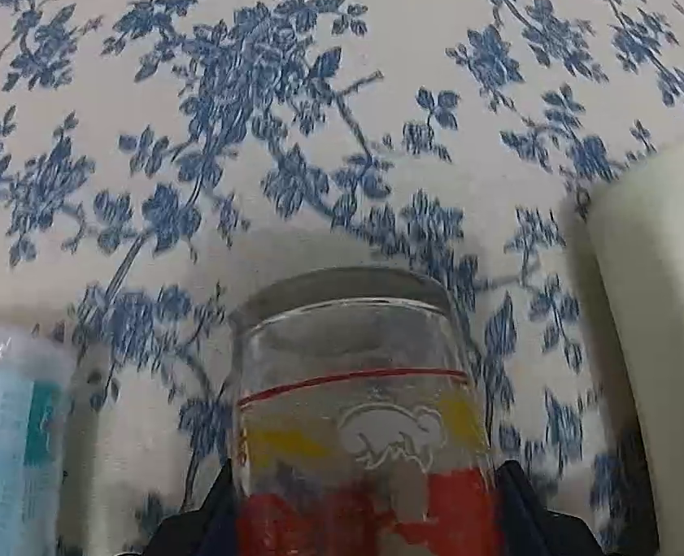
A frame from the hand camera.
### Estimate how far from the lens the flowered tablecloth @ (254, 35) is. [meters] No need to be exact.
0.19m

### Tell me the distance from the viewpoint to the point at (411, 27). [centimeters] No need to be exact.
19cm

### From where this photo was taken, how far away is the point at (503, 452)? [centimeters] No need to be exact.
13cm

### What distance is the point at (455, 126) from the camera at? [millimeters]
175mm

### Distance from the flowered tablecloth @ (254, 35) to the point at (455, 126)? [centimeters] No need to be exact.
9cm

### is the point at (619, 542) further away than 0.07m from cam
yes

